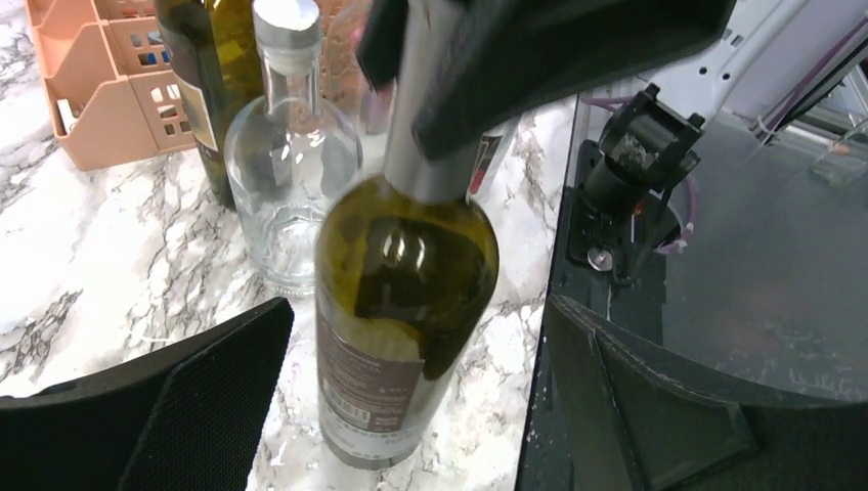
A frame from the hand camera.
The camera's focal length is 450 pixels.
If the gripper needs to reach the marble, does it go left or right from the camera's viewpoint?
left

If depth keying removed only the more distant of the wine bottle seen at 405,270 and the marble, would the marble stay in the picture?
no

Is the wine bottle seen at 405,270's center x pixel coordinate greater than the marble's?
yes

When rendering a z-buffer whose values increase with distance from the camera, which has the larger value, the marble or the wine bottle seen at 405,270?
the marble

